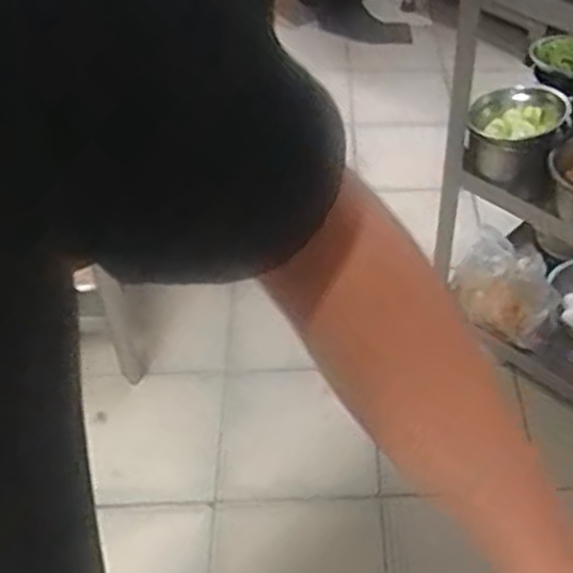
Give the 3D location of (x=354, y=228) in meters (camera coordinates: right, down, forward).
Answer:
(0.031, -0.026, 0.359)

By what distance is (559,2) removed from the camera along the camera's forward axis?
1113 millimetres

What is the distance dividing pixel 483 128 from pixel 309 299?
106.2cm

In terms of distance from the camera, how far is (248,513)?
60.01 inches

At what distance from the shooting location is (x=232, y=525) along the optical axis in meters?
1.514

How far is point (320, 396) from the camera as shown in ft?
5.413

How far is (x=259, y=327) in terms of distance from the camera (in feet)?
5.713

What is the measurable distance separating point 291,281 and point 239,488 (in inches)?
49.50

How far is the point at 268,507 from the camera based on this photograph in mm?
1523

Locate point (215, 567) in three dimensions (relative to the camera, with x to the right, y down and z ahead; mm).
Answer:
(-123, 501, 1465)

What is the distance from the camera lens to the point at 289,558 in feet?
4.766

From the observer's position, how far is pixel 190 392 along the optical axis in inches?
66.00

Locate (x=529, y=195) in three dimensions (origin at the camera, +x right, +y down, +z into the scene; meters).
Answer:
(0.411, -0.153, 1.324)

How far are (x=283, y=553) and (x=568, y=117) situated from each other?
0.916m

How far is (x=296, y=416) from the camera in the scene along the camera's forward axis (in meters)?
1.631

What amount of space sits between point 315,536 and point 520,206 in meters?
0.696
